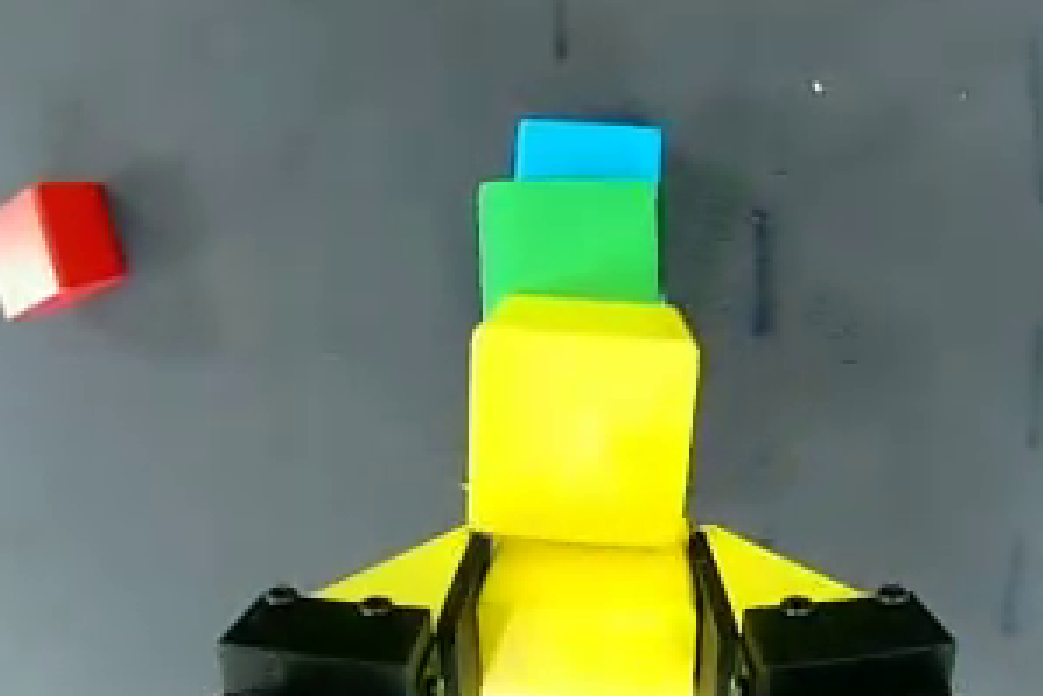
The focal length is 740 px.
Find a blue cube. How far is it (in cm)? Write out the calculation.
Position in the image: (547, 145)
Edges: (516, 147), (662, 153)
Size in the image = √((662 − 516)² + (153 − 147)²) = 146 px
Real size ≈ 3.0 cm
Distance = focal length × real size ÷ size in the image = 740 × 3.0 ÷ 146 = 15.2 cm
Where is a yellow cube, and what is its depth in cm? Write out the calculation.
Position in the image: (579, 382)
Edges: (472, 413), (692, 428)
Size in the image = √((692 − 472)² + (428 − 413)²) = 221 px
Real size ≈ 2.9 cm
Distance = focal length × real size ÷ size in the image = 740 × 2.9 ÷ 221 = 9.7 cm
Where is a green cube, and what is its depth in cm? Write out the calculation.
Position in the image: (572, 239)
Edges: (482, 248), (657, 237)
Size in the image = √((657 − 482)² + (248 − 237)²) = 175 px
Real size ≈ 2.9 cm
Distance = focal length × real size ÷ size in the image = 740 × 2.9 ÷ 175 = 12.3 cm
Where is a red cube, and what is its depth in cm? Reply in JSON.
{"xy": [50, 239], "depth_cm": 15.2}
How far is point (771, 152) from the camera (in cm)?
17.8
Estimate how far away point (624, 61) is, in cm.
17.6
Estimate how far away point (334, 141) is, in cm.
17.8
